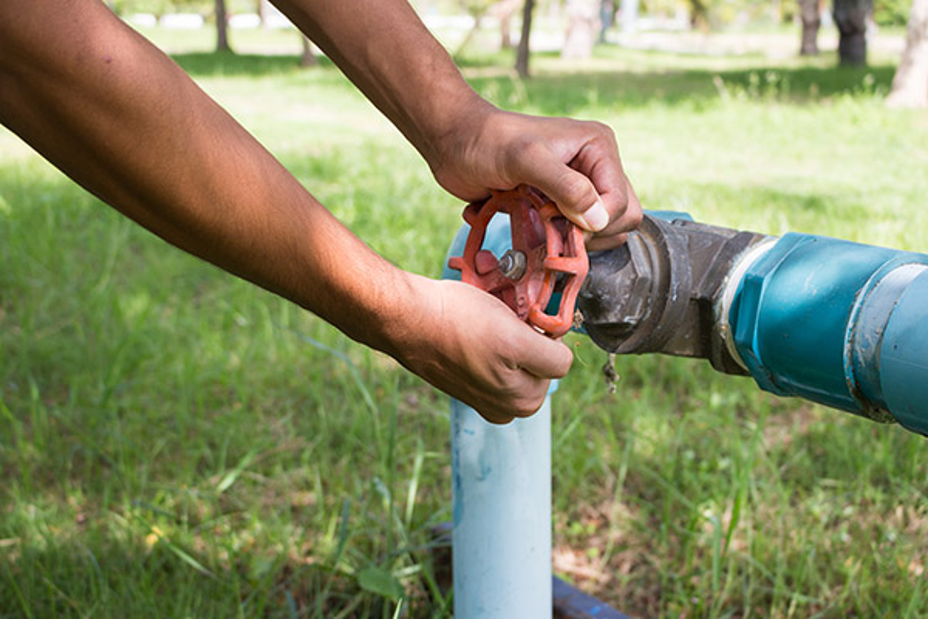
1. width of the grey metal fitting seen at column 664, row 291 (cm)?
Approximately 8.2 cm.
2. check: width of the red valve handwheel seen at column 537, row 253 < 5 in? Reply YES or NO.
YES
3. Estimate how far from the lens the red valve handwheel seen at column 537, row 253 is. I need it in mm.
Its depth is about 678 mm.
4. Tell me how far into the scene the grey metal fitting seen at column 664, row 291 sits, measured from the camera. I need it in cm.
Close to 70.8 cm.
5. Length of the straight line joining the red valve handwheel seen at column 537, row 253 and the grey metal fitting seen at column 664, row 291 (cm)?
Looks like 7.4 cm.
